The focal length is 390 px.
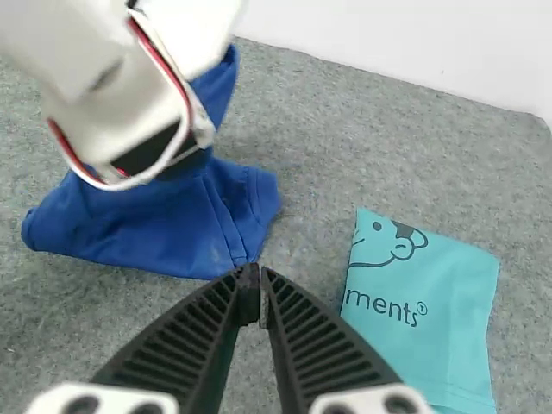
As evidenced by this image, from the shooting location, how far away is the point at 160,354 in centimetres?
8.8

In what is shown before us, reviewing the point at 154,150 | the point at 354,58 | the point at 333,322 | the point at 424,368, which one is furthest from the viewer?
the point at 354,58

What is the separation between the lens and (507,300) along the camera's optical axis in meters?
0.399

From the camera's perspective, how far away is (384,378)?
8.4 centimetres

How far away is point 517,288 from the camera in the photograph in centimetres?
41.1

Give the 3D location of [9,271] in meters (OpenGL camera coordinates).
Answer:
(-0.200, -0.046, -0.283)

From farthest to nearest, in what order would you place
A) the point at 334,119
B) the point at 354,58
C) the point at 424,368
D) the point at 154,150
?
1. the point at 354,58
2. the point at 334,119
3. the point at 424,368
4. the point at 154,150

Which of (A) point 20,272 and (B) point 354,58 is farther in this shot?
(B) point 354,58

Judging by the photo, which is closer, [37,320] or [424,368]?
[37,320]

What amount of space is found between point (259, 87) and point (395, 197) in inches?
8.12

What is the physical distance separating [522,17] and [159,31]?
50.6cm

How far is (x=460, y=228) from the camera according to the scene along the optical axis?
43.5 cm

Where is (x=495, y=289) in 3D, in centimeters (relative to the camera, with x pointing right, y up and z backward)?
(20.3, -7.9, -37.7)

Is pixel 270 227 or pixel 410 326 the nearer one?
pixel 410 326

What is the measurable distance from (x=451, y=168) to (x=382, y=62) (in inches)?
6.98

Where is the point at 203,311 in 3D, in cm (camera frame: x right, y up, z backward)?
(-2.2, -2.8, -10.6)

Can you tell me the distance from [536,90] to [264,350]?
549 millimetres

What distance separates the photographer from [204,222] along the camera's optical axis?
32.3cm

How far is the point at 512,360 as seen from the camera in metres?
0.365

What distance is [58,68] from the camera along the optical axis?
0.350 ft

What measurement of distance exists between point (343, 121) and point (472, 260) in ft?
0.707

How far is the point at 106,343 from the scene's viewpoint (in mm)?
276

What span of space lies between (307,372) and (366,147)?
40.4 cm
